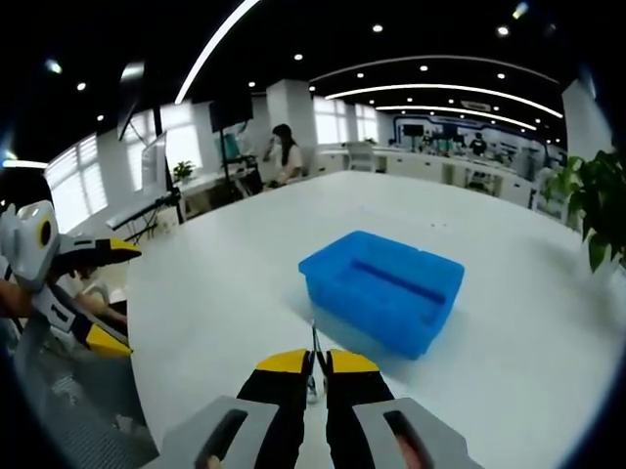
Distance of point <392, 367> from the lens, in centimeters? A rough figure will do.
16 centimeters
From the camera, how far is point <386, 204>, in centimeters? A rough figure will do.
56 centimeters
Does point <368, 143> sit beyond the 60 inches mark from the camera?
Yes
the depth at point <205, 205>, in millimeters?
2569 millimeters
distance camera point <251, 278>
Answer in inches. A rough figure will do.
12 inches
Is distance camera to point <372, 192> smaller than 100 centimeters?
Yes
